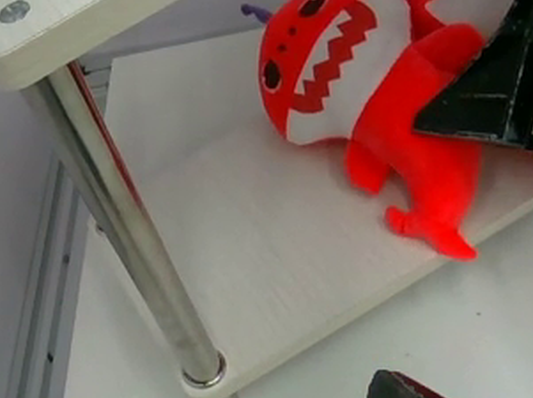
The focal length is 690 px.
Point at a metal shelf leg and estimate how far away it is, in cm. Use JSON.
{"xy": [91, 158], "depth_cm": 28.7}
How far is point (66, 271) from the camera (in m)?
0.663
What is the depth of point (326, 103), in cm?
48.3
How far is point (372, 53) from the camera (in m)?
0.462
